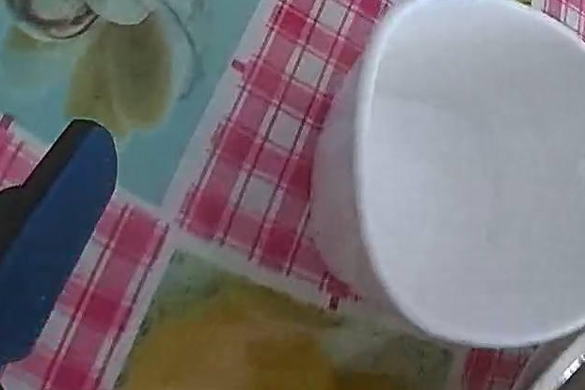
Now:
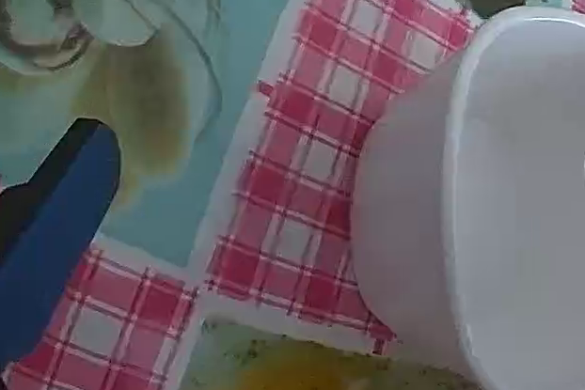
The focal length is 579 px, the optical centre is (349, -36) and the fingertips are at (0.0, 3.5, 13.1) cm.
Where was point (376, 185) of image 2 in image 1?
[330, 154]
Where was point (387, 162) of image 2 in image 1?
[338, 134]
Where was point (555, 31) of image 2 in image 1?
[466, 6]
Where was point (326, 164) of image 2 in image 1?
[291, 133]
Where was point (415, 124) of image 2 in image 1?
[351, 99]
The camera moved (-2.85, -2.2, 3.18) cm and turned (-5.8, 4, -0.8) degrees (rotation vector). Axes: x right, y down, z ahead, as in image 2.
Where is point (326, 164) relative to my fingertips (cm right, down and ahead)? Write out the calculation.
In image 1: (291, 133)
Lens distortion: small
Corrected for the turn = (291, 133) rotated by (5.8, -4, 0.8) degrees = (250, 71)
Disparity in y = 71 − 164 = -93 px
Pixels from centre = 71 − (-36) = 107 px
Depth = (focal length × move down − pixels from centre × move ahead) / disparity = (579 × (-2.2) − 107 × 3.18) / (-93) = (-1273.8 − 340.26) / (-93) = -1614.06 / (-93) = 17.4 cm
Right of the camera ≈ -0.7 cm
Down from the camera ≈ 6.3 cm
From the fingertips = (right, down, depth) − fingertips = (-0.7, 6.3, 17.4) − (0.0, 3.5, 13.1) = (-0.7, 2.8, 4.3) cm
Between the fingers? no
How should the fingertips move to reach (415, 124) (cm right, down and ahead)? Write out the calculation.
In image 1: (351, 99)
Lens distortion: small
Corrected for the turn = (351, 99) rotated by (5.8, -4, 0.8) degrees = (309, 38)
Disparity in x = 309 − 415 = -106 px
Pixels from centre = 309 − 349 = -40 px
Depth = (focal length × move right − pixels from centre × move ahead) / disparity = (579 × (-2.85) − (-40) × 3.18) / (-106) = (-1650.15 − (-127.2)) / (-106) = -1522.95 / (-106) = 14.4 cm
Right of the camera ≈ 1.7 cm
Down from the camera ≈ 4.1 cm
From the fingertips = (right, down, depth) − fingertips = (1.7, 4.1, 14.4) − (0.0, 3.5, 13.1) = (1.7, 0.6, 1.3) cm
Between the fingers? maybe
